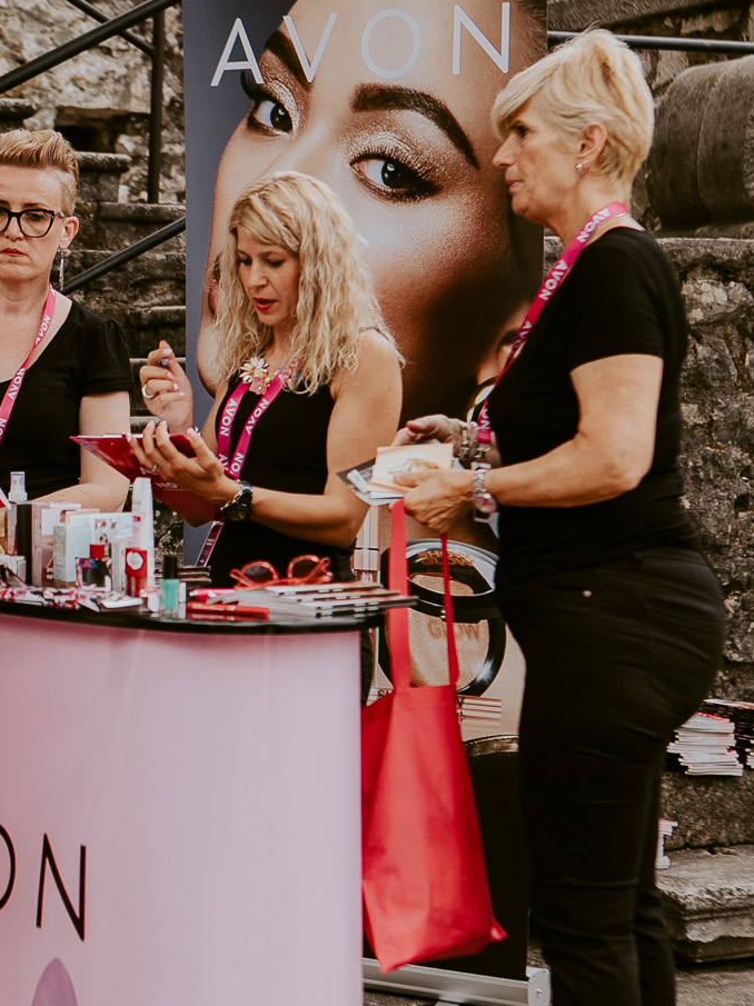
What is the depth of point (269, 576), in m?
3.010
